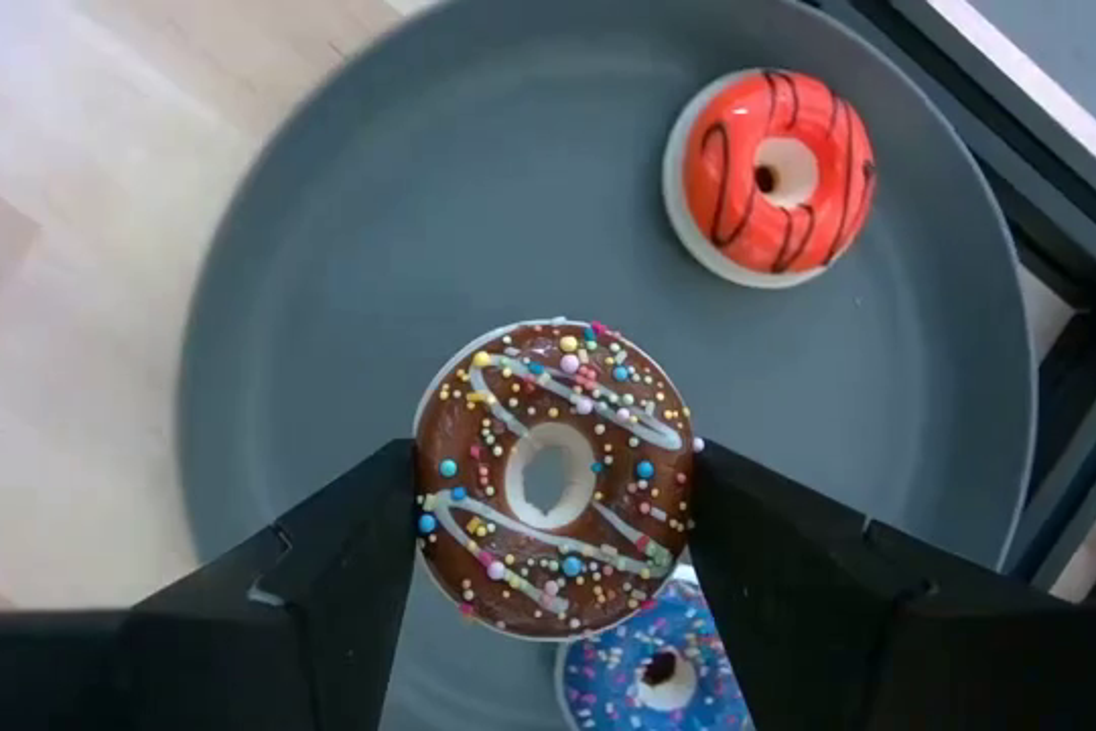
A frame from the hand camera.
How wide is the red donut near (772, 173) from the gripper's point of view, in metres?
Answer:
0.047m.
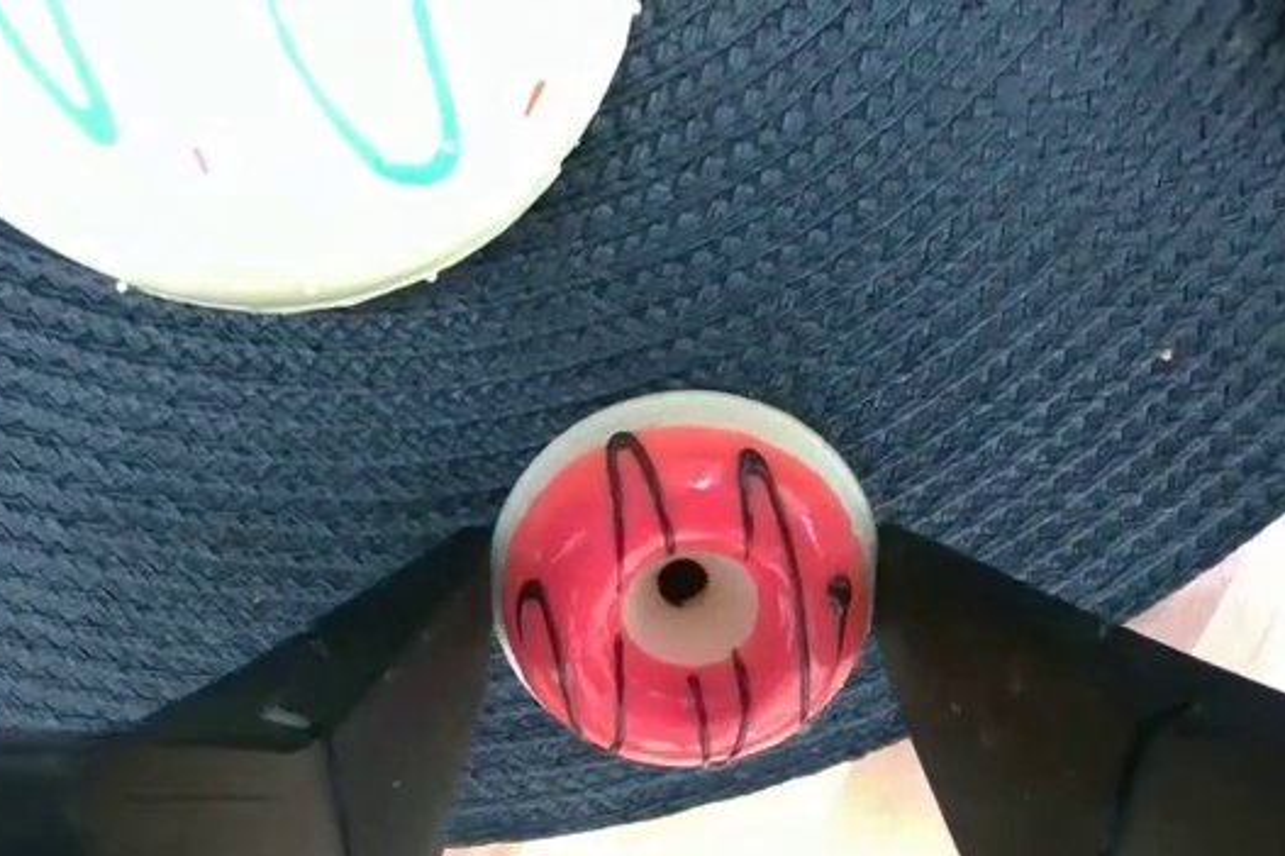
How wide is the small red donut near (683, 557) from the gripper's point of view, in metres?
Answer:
0.044m.
